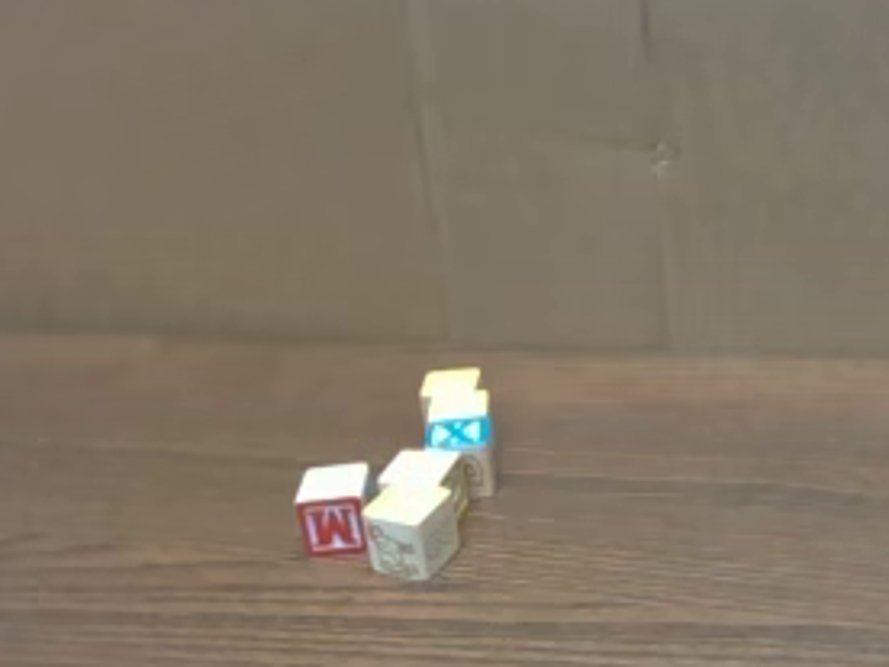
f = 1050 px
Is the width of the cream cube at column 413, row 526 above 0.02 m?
yes
